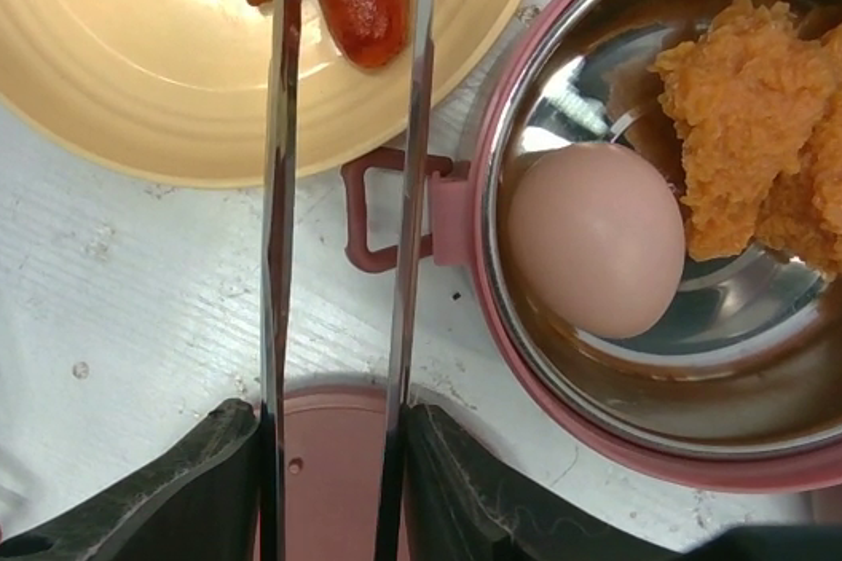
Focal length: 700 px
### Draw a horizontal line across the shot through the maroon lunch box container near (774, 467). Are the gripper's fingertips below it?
nope

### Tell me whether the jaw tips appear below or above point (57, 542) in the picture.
above

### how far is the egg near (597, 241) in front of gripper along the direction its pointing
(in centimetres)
about 5.5 centimetres

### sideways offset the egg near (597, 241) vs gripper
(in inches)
right: 2.8 inches

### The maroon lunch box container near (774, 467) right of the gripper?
yep

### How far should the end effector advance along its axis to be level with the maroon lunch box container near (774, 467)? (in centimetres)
about 0.5 centimetres

